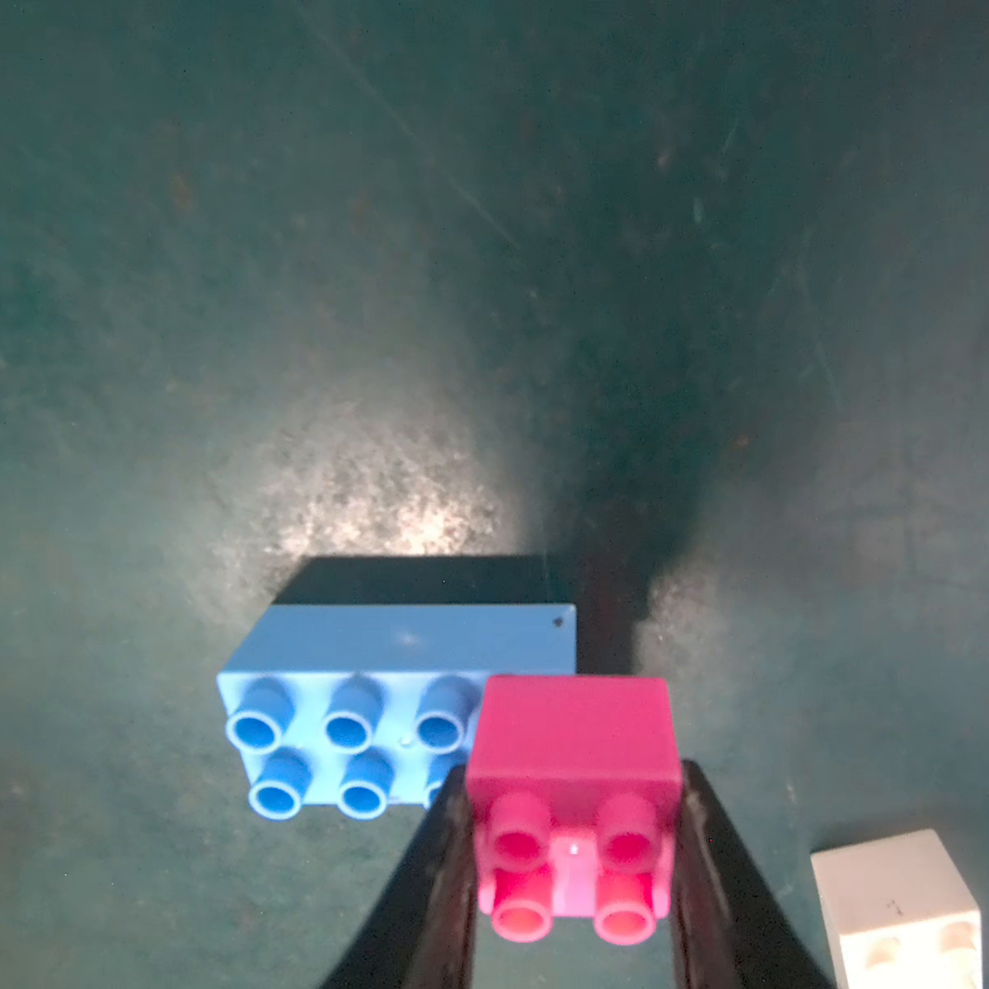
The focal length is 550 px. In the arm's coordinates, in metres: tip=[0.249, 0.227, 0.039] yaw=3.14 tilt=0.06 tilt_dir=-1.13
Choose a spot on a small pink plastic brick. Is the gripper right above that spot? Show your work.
Small pink plastic brick: pixel (572, 774)
Going straight down, the gripper lands at: (556, 804)
Error right in the picture ≈ 0.002 m
Error up in the picture ≈ 0.018 m
Picture right, in the arm's axes = (cos(yaw), sin(yaw)) = (cos(3.14), sin(3.14)) = (-1.000, 0.002)
Picture up, in the arm's axes = (-sin(yaw), cos(yaw)) = (-0.002, -1.000)
Move = error right × picture right + error up × picture up = 0.002 × (-1.000, 0.002) + 0.018 × (-0.002, -1.000) = (-0.002, -0.018) m
Goal = tip + move = (0.249, 0.227) + (-0.002, -0.018) = (0.247, 0.209) m
Length of the move = √((-0.002)² + (-0.018)²) = 0.018 m
Lined up (within 0.02 m)? 0.018 < 0.02, so yes
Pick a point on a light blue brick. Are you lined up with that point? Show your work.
Light blue brick: pixel (346, 685)
Going straight down, the gripper lands at: (556, 804)
Error right in the picture ≈ -0.039 m
Error up in the picture ≈ 0.014 m
Picture right, in the arm's axes = (cos(yaw), sin(yaw)) = (cos(3.14), sin(3.14)) = (-1.000, 0.002)
Picture up, in the arm's axes = (-sin(yaw), cos(yaw)) = (-0.002, -1.000)
Move = error right × picture right + error up × picture up = -0.039 × (-1.000, 0.002) + 0.014 × (-0.002, -1.000) = (0.039, -0.014) m
Goal = tip + move = (0.249, 0.227) + (0.039, -0.014) = (0.288, 0.213) m
Length of the move = √(0.039² + (-0.014)²) = 0.041 m
Lined up (within 0.02 m)? 0.041 ≥ 0.02, so no
